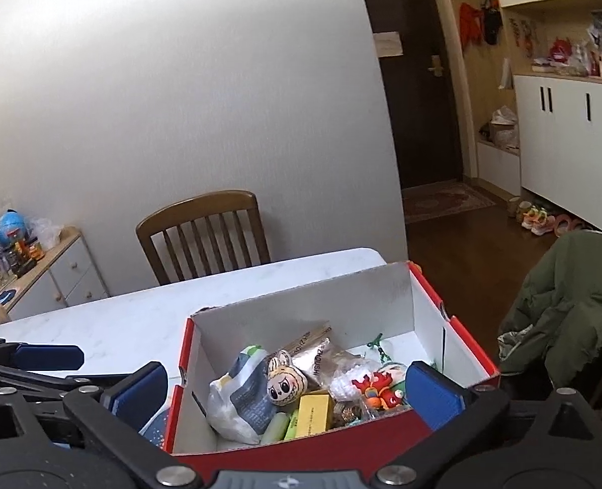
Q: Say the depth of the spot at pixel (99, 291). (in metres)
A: roughly 1.39m
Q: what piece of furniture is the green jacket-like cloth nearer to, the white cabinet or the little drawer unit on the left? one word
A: cabinet
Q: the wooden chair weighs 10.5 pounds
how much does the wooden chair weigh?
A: 10.5 pounds
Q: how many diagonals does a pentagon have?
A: a pentagon has five diagonals.
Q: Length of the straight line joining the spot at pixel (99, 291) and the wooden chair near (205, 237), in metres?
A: roughly 0.53m
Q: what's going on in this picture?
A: a robot gripper is held over an open box of assorted small items by a white table, in a room with a wooden chair, a dark door and some cabinets.
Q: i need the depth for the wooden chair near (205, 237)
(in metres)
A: roughly 1.35m
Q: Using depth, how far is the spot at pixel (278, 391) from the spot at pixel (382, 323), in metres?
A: roughly 0.17m
